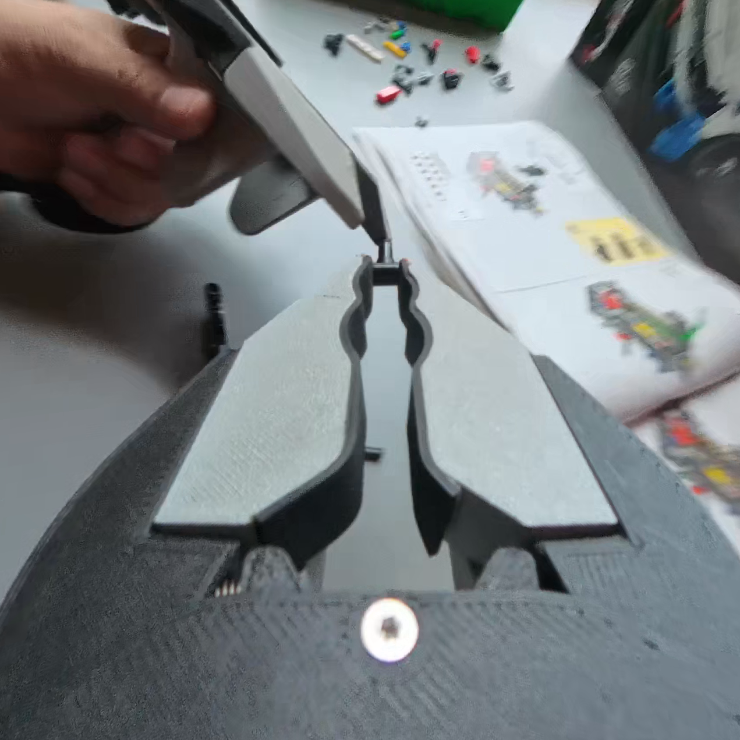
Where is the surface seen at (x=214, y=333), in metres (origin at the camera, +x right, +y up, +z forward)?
(-0.073, 0.020, 0.223)

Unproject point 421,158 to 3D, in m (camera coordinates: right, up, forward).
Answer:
(0.039, 0.164, 0.337)

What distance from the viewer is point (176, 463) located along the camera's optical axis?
0.08m

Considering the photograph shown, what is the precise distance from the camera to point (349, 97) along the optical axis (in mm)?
355

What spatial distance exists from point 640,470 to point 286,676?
5.6cm

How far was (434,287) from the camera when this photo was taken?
0.12 meters

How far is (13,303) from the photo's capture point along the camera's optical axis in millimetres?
219

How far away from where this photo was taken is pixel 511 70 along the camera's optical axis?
449 millimetres

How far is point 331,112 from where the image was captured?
0.34 metres

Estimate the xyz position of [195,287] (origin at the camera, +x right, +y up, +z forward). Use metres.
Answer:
(-0.091, 0.046, 0.246)

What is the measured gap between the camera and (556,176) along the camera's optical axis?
0.38 meters

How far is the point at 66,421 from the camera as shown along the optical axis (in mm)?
204

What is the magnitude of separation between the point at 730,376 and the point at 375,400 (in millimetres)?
248

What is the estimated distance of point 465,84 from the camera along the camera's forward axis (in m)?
0.41
